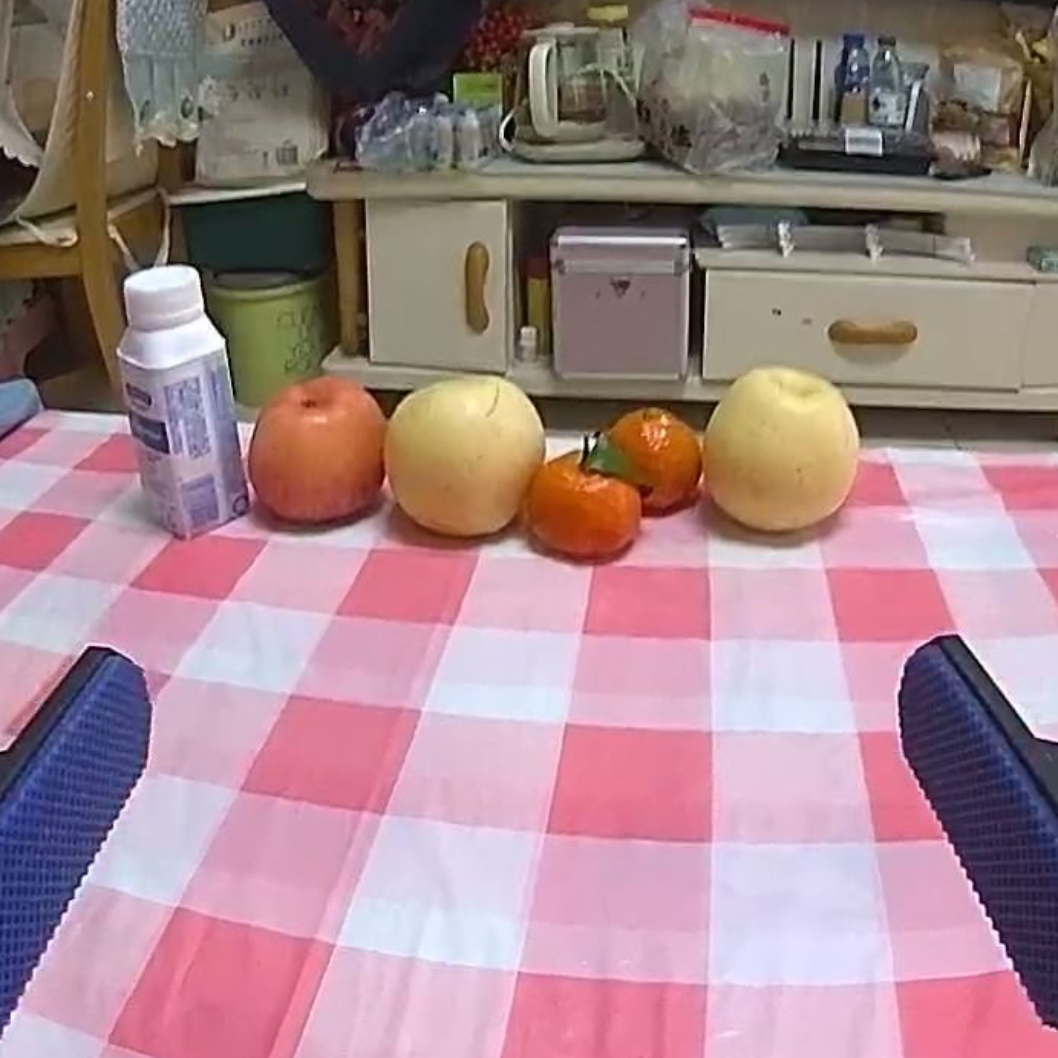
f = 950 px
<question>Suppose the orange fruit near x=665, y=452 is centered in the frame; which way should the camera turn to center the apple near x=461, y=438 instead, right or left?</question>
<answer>Left</answer>
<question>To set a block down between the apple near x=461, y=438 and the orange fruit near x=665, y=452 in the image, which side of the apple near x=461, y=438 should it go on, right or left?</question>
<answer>Right</answer>
